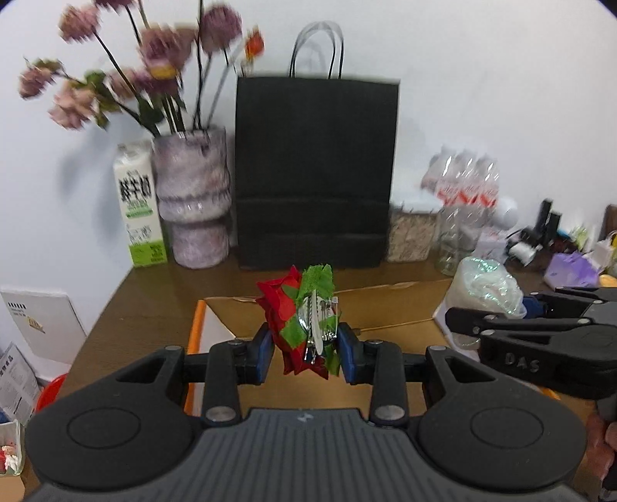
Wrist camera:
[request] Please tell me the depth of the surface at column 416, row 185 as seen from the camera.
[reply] Roughly 58.5 cm from the viewpoint.
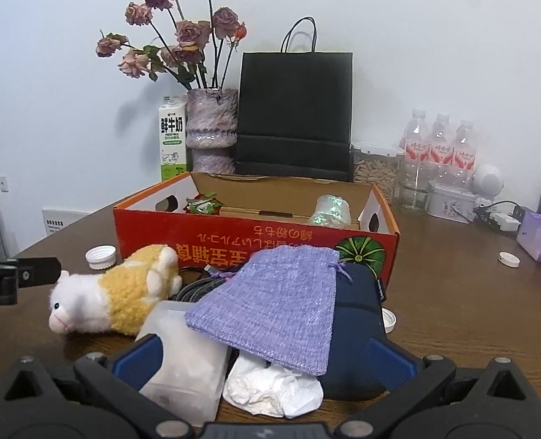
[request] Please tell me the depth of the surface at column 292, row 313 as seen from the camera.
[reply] Roughly 22.9 cm from the viewpoint.
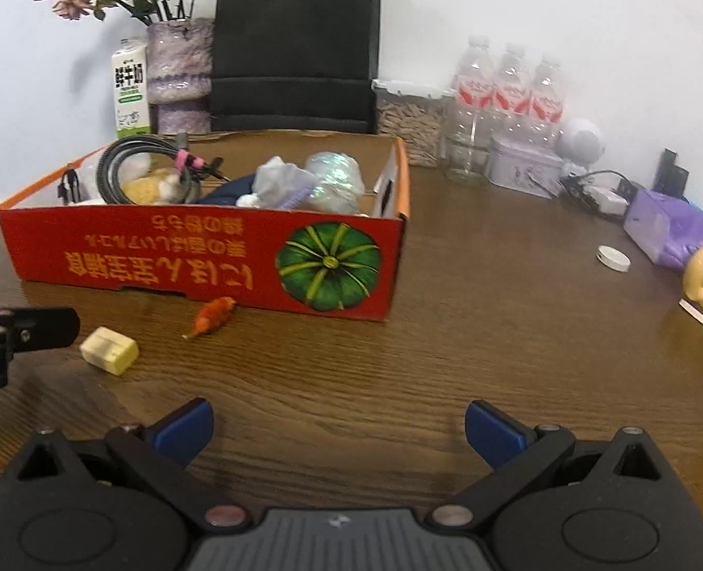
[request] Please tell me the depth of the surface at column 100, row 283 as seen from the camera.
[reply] Roughly 24.6 cm from the viewpoint.
